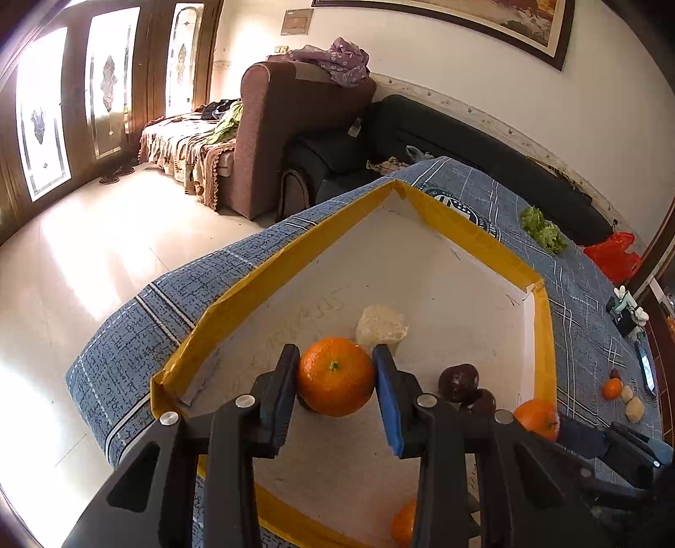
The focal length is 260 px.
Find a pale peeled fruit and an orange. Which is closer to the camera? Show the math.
Pale peeled fruit: at (381, 327), depth ≈ 15.2 cm
Orange: at (336, 376), depth ≈ 9.9 cm
Depths: 9.9 < 15.2
Answer: orange
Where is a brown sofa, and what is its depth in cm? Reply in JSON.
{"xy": [279, 135], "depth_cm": 111.6}
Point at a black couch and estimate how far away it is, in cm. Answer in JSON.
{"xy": [485, 143], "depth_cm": 115.7}
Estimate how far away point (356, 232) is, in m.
0.249
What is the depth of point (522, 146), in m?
1.150
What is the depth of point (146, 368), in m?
0.120
